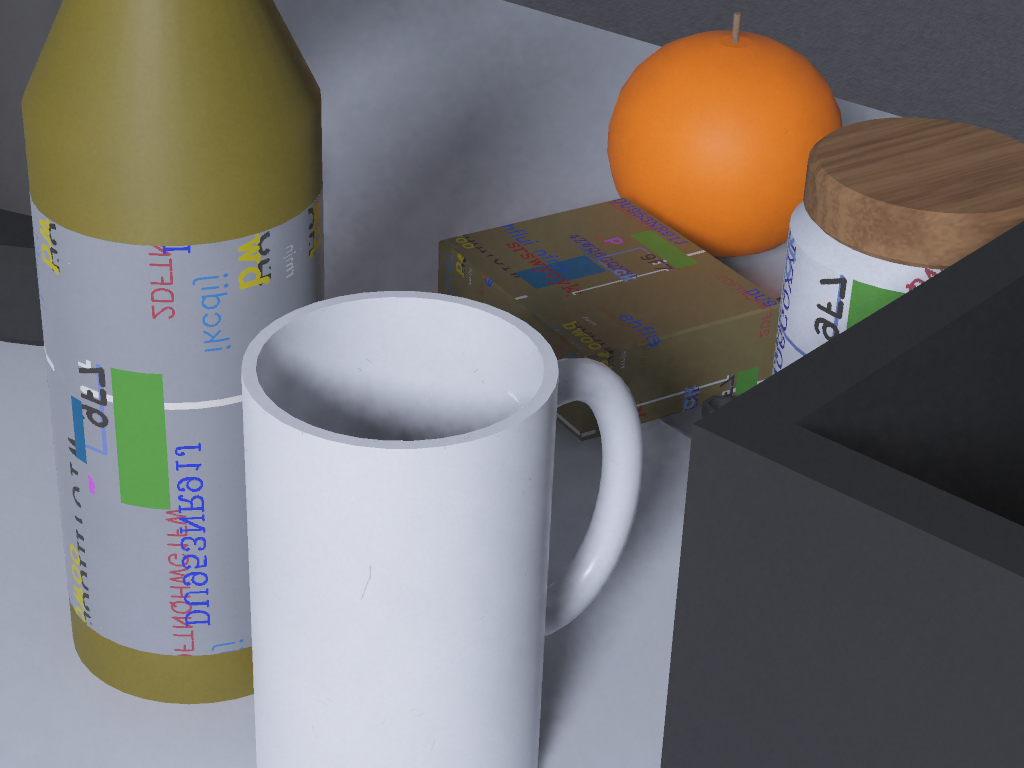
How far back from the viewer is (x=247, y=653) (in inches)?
19.14

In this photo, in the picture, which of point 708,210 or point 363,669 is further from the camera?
point 708,210

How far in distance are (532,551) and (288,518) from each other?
0.053m

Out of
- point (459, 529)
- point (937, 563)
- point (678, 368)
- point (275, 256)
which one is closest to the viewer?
point (937, 563)

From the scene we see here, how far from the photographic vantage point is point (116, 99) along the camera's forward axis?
16.34 inches

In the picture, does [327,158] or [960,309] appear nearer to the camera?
[960,309]

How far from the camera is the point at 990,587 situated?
1.133 ft

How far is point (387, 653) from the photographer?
415 mm

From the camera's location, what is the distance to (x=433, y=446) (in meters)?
0.391

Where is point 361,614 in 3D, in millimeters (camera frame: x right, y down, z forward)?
(-31, 47, 411)

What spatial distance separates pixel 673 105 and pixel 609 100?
16.8 cm

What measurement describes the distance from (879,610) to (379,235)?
1.253 ft

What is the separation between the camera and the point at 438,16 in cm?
91.3

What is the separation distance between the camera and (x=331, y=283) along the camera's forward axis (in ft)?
2.241

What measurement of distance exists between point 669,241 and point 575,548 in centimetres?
14.0

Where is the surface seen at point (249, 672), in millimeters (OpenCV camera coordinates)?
(-64, 71, 489)

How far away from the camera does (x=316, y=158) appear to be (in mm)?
445
